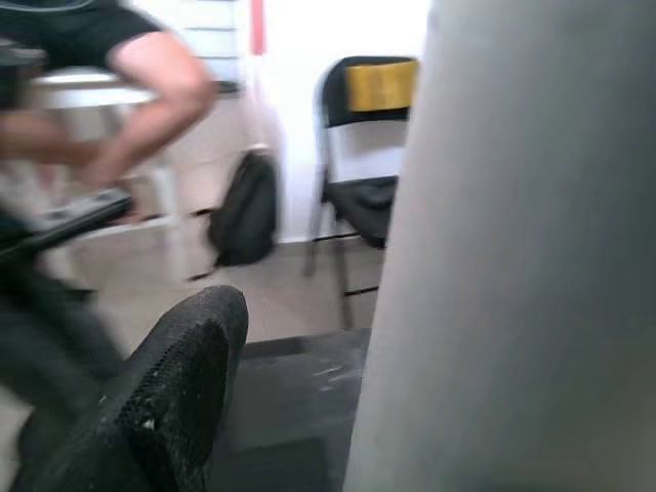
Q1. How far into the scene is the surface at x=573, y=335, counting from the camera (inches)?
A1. 1.9

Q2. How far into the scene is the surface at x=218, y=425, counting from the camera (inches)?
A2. 2.9

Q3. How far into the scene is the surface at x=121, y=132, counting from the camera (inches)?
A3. 36.2

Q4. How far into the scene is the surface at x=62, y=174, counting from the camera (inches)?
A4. 37.1

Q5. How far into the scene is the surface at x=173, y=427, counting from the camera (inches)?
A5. 2.5

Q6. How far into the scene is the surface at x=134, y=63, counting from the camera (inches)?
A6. 34.2

